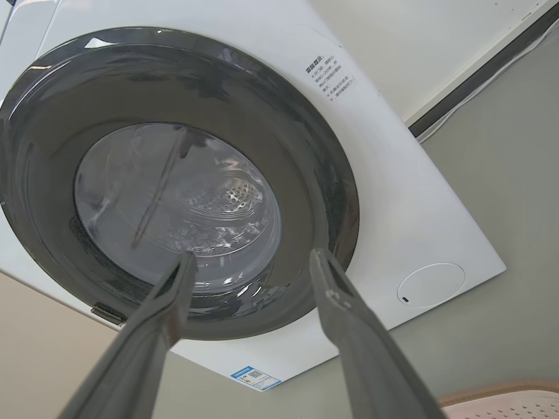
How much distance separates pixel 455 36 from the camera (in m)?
0.674

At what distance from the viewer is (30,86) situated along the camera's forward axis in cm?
23.8

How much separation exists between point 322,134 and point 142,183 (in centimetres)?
25.7

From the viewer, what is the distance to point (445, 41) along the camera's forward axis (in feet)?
2.233

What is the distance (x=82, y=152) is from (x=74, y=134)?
2.9 cm

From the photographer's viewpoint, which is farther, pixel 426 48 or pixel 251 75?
pixel 426 48

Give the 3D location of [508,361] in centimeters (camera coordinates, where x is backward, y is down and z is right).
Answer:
(-41.0, 21.2, 31.7)

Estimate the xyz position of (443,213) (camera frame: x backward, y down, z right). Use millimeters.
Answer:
(-377, 5, 207)

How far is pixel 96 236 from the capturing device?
0.396 metres

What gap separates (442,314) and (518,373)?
0.127 meters

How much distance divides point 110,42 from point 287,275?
12.68 inches

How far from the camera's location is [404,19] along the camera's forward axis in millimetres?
661

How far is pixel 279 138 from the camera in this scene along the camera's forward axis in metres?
0.270

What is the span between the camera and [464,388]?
0.423 m

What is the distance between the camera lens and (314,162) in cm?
28.1

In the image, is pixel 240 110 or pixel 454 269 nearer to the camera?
pixel 240 110

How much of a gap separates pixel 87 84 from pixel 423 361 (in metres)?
0.603

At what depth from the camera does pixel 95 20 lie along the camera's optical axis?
0.240 meters

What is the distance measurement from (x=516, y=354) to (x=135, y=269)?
571 millimetres

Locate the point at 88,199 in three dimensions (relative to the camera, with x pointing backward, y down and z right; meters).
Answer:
(-0.358, -0.013, -0.260)

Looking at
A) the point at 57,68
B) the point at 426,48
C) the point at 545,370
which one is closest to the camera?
the point at 57,68

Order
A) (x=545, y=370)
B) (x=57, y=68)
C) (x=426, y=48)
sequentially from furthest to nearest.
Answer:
(x=426, y=48), (x=545, y=370), (x=57, y=68)

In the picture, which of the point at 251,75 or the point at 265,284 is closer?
the point at 251,75
